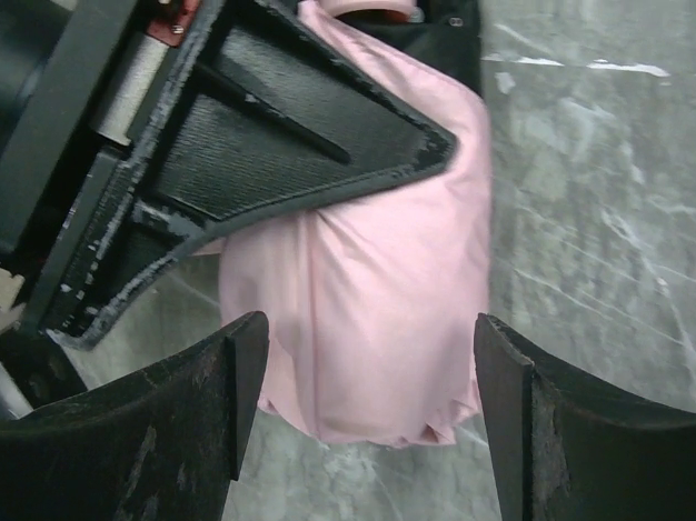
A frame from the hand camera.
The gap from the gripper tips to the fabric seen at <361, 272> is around 2 centimeters.
